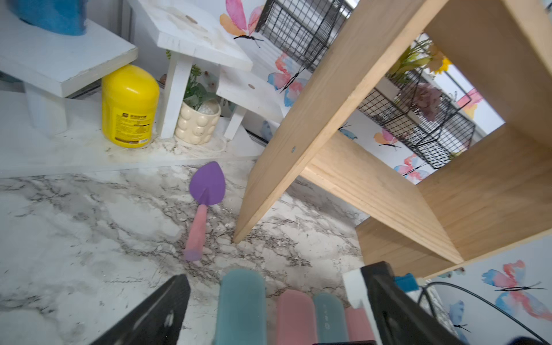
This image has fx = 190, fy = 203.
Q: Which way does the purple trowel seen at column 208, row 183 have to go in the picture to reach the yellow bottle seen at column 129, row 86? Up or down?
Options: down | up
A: up
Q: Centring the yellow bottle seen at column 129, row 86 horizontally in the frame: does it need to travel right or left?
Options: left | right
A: right
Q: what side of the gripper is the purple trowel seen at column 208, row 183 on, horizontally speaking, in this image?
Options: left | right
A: left
